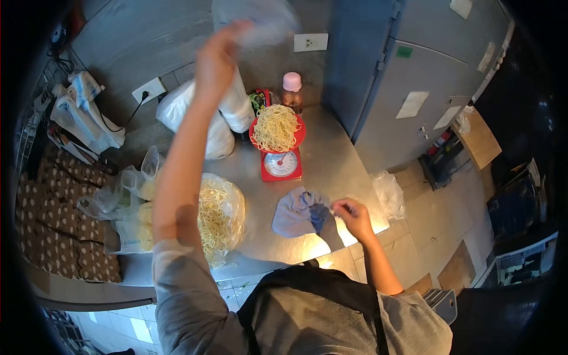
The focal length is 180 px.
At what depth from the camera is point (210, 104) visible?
20.8 cm

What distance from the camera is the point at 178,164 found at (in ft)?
0.701

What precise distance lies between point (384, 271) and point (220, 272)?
0.473m

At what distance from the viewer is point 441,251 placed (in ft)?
3.578

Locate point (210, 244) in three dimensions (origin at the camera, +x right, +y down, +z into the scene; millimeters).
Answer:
(-216, 176, 461)

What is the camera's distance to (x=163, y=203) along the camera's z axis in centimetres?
21.5

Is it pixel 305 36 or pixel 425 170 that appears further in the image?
pixel 425 170

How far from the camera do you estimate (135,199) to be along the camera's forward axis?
0.525 meters

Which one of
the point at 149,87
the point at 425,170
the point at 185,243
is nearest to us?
the point at 185,243

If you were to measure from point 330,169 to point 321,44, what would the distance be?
1.487 feet

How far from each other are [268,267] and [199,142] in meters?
0.446

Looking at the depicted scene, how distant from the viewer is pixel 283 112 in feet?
1.497

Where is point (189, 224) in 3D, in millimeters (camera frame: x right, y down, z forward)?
(-148, 64, 241)

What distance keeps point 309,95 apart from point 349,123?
0.213 m

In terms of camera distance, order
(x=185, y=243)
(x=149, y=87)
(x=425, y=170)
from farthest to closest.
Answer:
(x=425, y=170)
(x=149, y=87)
(x=185, y=243)

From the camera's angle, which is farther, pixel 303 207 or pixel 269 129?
pixel 303 207

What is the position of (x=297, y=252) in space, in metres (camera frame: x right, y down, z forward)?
(0.031, 0.220, 0.538)

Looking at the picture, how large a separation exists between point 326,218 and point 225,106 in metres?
0.478

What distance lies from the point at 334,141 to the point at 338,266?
1026 mm

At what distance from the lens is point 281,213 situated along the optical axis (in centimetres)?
56.5

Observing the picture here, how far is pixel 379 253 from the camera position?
1.116ft

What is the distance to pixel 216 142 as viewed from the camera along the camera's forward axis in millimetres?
588

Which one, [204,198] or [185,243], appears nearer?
[185,243]
